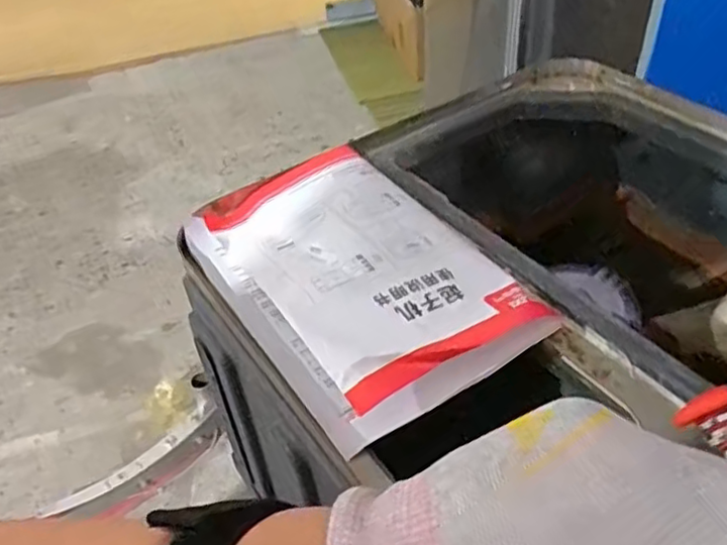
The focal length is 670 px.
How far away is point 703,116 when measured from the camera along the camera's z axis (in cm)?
51.8

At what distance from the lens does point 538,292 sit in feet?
1.252

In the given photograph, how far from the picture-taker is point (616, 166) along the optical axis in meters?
0.570

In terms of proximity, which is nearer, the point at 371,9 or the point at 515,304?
the point at 515,304

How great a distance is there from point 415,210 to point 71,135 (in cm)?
154.9

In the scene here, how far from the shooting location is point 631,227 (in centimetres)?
59.1

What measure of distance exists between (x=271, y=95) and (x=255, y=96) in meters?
0.046

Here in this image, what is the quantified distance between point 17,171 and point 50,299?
1.945ft

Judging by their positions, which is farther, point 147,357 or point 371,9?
point 371,9

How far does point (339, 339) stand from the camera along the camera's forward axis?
1.090 feet

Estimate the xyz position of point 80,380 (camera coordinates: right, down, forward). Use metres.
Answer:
(-0.474, 0.182, 1.126)

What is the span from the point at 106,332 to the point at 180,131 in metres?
0.631

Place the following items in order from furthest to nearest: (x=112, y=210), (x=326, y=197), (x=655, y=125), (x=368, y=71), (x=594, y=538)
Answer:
(x=368, y=71)
(x=112, y=210)
(x=655, y=125)
(x=326, y=197)
(x=594, y=538)

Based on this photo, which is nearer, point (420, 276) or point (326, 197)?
point (420, 276)

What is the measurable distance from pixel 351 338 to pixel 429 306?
0.047 meters

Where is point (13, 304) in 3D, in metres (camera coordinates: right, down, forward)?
(-0.666, 0.061, 1.279)

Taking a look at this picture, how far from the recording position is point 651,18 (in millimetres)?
716

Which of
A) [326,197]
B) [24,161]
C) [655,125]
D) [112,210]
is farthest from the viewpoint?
[24,161]

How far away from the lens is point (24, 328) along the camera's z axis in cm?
123.0

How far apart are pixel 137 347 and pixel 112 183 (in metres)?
0.460

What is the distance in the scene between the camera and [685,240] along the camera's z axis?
1.874 ft

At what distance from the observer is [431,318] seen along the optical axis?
344mm

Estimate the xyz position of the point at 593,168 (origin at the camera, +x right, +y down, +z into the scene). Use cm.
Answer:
(19.6, -8.9, 57.5)
